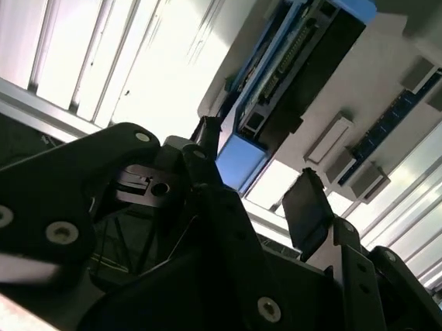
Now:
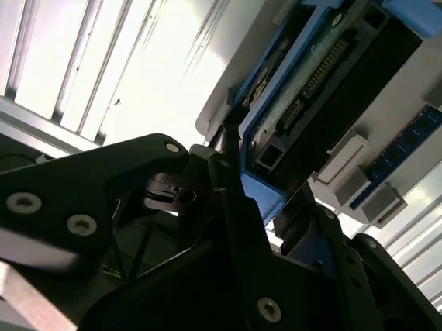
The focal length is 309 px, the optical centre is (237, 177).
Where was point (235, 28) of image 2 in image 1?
[230, 24]
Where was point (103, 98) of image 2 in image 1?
[115, 89]
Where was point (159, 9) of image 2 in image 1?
[163, 8]
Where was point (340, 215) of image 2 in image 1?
[331, 194]
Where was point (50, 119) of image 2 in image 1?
[67, 110]
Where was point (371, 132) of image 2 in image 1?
[355, 115]
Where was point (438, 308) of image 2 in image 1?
[426, 284]
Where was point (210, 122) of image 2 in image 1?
[210, 109]
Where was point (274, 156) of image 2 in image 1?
[258, 121]
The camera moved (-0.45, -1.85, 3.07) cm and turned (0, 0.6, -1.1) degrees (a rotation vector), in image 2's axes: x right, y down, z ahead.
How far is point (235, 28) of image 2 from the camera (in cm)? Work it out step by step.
In image 1: (230, 24)
Lens distortion: small
Without the rotation = (230, 24) rotated by (0, -0.6, 1.1) degrees = (230, 24)
Parallax in x = 230 - 235 = -5 px, too small to triangulate
Depth by eye ≈ 23.2 cm
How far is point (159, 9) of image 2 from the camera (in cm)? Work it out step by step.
In image 1: (163, 8)
Lens distortion: small
Without the rotation = (163, 8) rotated by (0, -0.6, 1.1) degrees = (163, 6)
Parallax in x = 163 - 159 = 4 px, too small to triangulate
Depth by eye ≈ 22.6 cm
